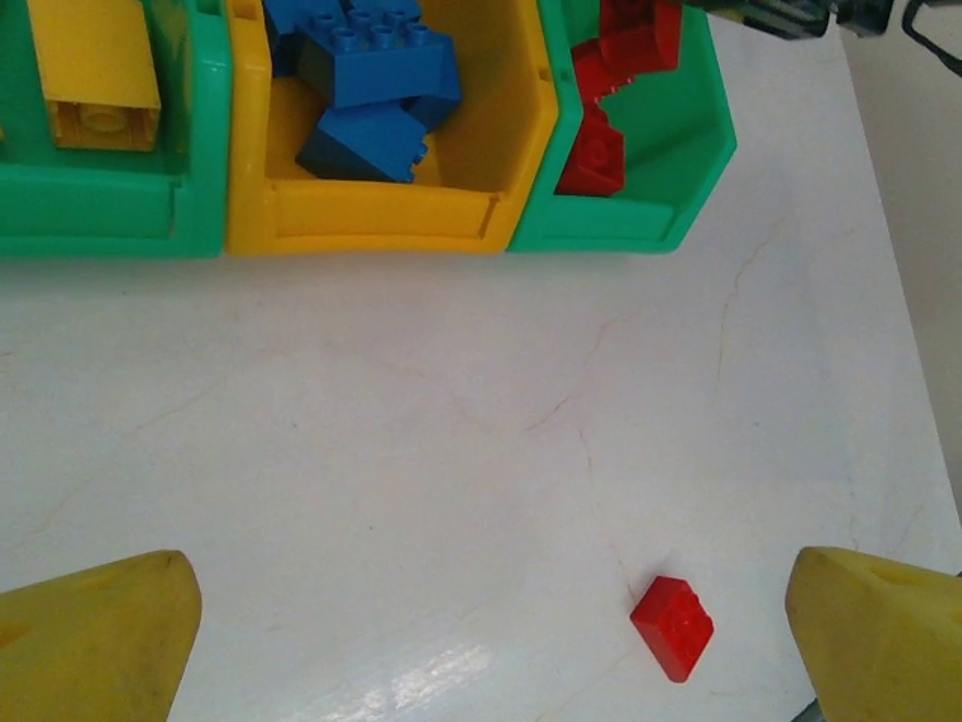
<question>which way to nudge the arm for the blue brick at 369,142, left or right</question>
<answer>Left</answer>
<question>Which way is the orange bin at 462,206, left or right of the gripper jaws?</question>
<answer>Left</answer>
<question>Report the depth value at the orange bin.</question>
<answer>0.242 metres</answer>
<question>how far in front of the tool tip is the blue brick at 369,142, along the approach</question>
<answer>0.178 metres</answer>
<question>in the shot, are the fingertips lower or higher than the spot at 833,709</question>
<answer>Higher</answer>
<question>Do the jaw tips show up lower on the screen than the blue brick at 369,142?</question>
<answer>Yes</answer>
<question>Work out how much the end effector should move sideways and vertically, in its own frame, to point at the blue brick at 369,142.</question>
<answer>Left by 0.047 metres / up by 0.049 metres</answer>
